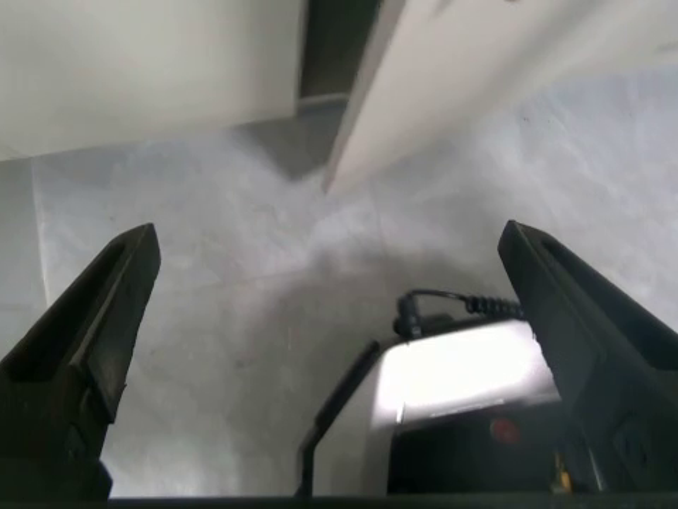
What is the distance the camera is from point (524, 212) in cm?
83.4

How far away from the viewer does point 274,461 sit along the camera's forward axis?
72.2 centimetres

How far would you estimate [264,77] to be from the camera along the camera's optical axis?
517 millimetres

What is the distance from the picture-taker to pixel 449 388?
546 millimetres

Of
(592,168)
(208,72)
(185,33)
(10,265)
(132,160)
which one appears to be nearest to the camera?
(185,33)

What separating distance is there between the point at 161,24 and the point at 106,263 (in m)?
0.35

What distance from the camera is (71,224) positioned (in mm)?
706

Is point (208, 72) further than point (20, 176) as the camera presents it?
No

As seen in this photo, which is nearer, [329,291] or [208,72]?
[208,72]

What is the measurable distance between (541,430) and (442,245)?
33.7cm

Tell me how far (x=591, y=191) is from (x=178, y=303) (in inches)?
28.94

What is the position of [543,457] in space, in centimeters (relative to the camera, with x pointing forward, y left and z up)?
(54.3, -22.9, -22.9)

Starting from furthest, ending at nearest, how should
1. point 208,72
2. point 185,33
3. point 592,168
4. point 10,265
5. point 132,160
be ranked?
point 592,168, point 132,160, point 10,265, point 208,72, point 185,33

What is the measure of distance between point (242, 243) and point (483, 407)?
0.43m

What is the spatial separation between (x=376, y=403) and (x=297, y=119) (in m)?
0.47

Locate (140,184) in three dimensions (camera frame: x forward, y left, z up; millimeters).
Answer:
(725, 321, 113)

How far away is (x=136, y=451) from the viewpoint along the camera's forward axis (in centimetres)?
68.9

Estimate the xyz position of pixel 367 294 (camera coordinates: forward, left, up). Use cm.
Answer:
(77.4, -4.5, -6.6)

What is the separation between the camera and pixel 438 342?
54.1 cm

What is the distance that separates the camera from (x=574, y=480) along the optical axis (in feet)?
1.77

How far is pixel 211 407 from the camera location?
2.344ft

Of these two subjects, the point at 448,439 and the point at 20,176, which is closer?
the point at 448,439

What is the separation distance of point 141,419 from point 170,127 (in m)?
0.44
